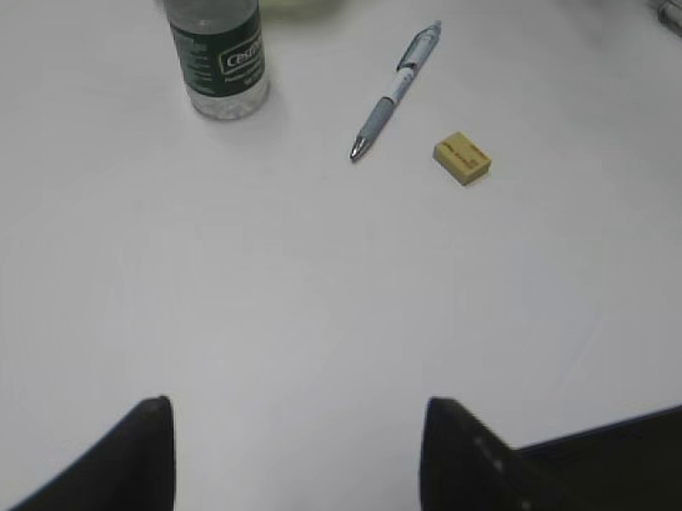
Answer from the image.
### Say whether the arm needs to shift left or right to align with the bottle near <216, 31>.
Easy: left.

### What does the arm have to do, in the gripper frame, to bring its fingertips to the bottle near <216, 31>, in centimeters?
Shift 4.4 cm to the left, 8.0 cm up and 30.0 cm forward.

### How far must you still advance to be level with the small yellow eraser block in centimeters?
It's 30.4 cm.

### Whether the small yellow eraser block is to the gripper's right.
Yes

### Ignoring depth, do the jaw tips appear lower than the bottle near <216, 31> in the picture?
Yes.

